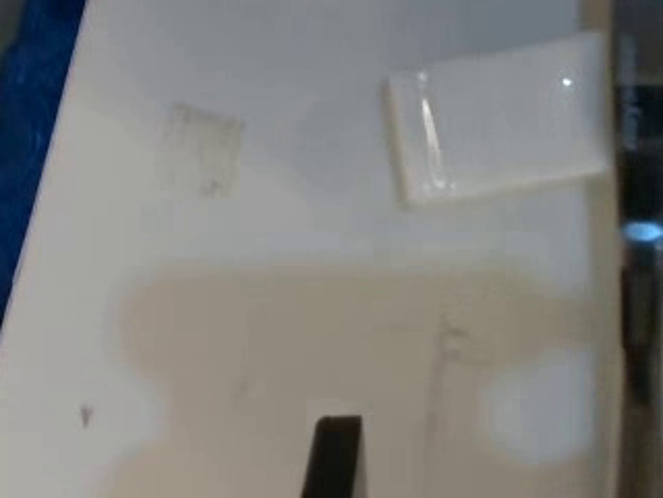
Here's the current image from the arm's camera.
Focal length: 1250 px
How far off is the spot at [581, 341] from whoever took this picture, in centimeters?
around 27.8 cm
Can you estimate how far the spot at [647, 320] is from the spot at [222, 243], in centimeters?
around 10.0 cm
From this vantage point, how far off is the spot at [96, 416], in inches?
around 12.0 in
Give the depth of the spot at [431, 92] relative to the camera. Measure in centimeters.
around 27.1 cm
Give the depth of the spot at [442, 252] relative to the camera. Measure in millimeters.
around 285 mm
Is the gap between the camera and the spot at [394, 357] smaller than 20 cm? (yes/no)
no
